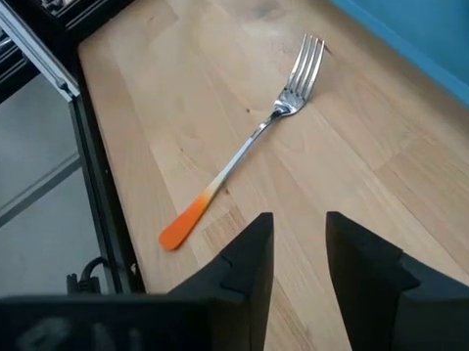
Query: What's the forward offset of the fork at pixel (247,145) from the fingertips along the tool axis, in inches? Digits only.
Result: 6
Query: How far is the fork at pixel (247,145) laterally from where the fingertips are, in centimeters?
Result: left 4
